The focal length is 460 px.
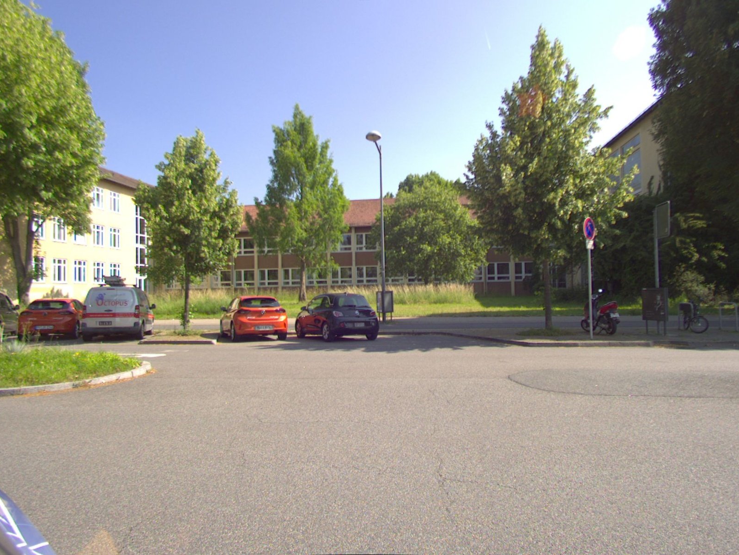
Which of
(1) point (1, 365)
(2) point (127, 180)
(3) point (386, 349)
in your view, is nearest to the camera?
(1) point (1, 365)

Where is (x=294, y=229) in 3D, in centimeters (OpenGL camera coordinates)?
(-490, 306, -3023)

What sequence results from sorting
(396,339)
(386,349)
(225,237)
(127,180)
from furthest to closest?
(127,180), (225,237), (396,339), (386,349)

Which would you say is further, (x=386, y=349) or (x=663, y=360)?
(x=386, y=349)

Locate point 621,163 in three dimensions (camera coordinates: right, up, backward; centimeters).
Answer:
(704, 308, -1287)

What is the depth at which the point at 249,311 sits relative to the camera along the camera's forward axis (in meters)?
14.0

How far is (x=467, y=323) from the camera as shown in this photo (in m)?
19.1

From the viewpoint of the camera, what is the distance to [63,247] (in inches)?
1604

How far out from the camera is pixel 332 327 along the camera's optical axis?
1341 cm

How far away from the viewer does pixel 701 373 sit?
23.4 feet

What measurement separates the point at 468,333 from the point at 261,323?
677cm

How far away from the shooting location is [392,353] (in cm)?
1068

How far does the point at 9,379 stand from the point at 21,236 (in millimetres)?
37898

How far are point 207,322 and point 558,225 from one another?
676 inches

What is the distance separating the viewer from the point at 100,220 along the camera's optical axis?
1781 inches

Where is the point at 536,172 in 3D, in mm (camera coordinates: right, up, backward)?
(4489, 2735, -12414)

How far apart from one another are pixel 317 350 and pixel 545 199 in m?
7.15

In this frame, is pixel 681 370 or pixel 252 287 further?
pixel 252 287

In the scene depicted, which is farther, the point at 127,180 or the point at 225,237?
the point at 127,180

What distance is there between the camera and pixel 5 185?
27.9 feet

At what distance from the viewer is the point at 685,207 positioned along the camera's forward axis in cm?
2635

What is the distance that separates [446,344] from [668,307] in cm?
631

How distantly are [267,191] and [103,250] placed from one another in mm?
22054
